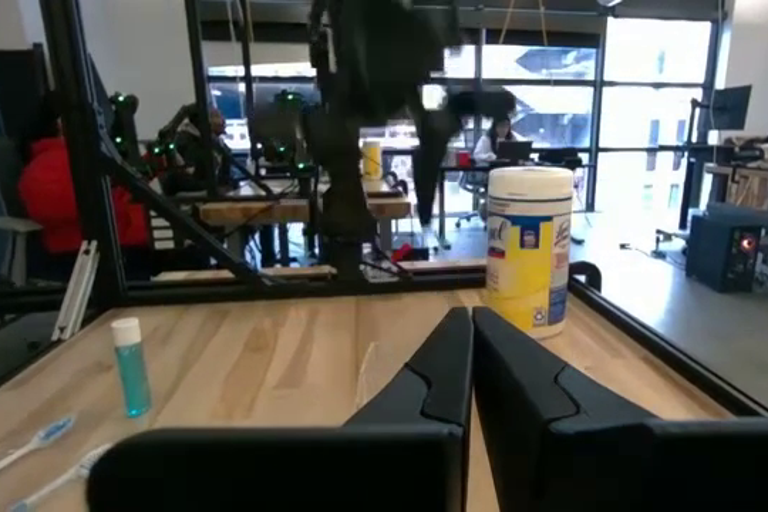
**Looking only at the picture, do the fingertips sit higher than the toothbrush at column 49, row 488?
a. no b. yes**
b

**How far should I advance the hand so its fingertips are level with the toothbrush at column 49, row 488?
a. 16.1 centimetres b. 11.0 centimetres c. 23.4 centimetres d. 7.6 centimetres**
a

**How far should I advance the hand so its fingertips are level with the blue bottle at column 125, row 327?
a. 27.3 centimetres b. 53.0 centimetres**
a

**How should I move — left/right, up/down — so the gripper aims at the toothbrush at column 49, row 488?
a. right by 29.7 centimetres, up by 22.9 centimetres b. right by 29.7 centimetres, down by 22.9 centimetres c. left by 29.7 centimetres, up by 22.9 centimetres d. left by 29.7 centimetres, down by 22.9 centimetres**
d

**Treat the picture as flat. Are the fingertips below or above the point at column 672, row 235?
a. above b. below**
b

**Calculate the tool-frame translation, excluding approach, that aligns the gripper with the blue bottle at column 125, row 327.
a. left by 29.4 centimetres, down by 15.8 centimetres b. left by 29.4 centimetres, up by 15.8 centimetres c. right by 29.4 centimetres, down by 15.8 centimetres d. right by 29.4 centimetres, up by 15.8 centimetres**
a

